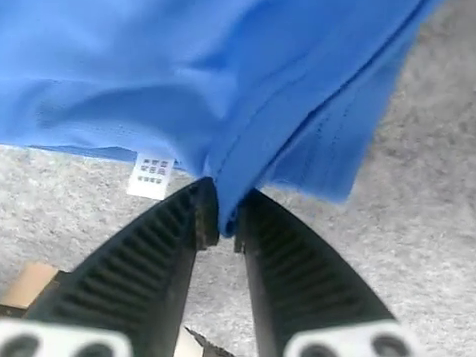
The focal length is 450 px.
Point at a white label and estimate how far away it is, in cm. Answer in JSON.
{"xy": [154, 173], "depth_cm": 18.9}
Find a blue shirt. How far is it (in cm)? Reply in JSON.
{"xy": [224, 30], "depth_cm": 14.1}
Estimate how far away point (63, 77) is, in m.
0.15
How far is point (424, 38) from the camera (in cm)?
14.7
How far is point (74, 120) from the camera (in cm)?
16.0
